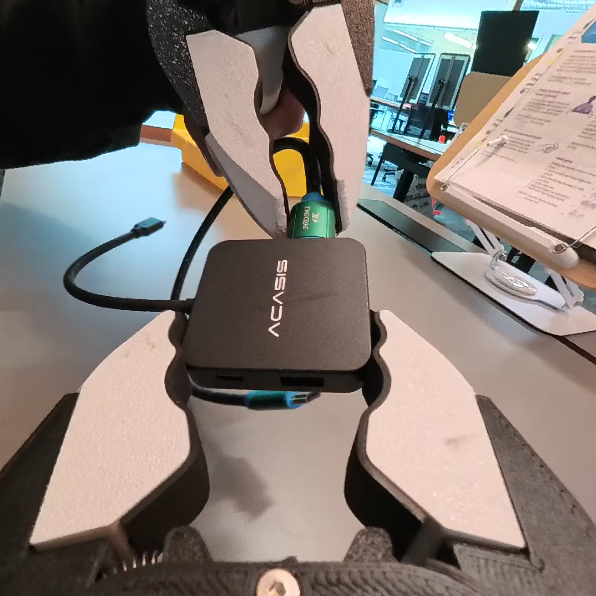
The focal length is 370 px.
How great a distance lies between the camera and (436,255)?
0.620 metres

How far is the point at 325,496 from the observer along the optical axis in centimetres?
20.2

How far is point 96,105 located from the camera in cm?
26.9

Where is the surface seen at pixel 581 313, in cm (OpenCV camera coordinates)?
(40.7, 2.8, 55.7)

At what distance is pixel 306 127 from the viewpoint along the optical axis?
0.781m

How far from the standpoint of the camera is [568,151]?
46.9 centimetres

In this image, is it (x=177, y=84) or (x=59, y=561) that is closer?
(x=59, y=561)

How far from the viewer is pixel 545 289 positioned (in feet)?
1.957

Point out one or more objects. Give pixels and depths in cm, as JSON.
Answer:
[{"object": "grey table", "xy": [68, 223], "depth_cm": 40.3}, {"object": "black switch", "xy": [278, 303], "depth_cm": 12.3}]

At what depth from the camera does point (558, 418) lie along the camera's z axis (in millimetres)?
329

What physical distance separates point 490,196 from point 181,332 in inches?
19.44

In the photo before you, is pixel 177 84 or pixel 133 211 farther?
pixel 133 211

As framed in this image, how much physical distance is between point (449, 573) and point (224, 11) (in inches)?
8.06

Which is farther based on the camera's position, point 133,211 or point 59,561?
point 133,211

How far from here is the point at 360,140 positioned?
16.7 centimetres

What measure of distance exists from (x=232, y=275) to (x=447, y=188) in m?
0.487

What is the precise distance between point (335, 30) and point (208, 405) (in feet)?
0.689

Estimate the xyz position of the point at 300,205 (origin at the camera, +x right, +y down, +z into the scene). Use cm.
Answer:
(0.0, -3.9, 16.6)
